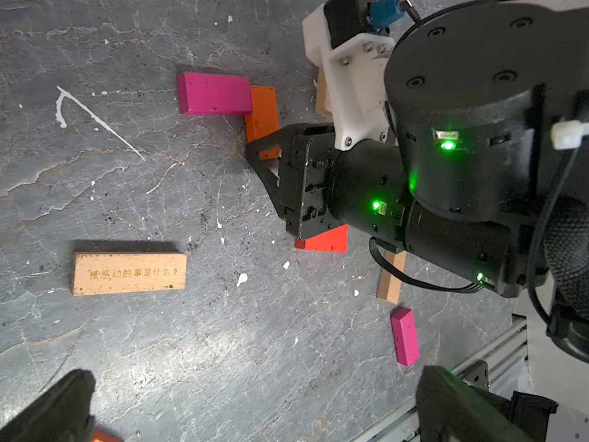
- What's the range from the camera to the spot at (x=204, y=182)? Tell me briefly.
- Its depth is about 0.272 metres.
- what is distance of the spot at (x=422, y=4) to the camera
Tell me briefly.
- Depth: 0.501 metres.
- Is the spot at (x=20, y=246) located more distant from the camera compared to the spot at (x=260, y=403)?
- No
- Estimate the extra distance from the camera to the spot at (x=175, y=312) compared with the spot at (x=356, y=45). Tell me briefly.
- About 0.052 metres further away.
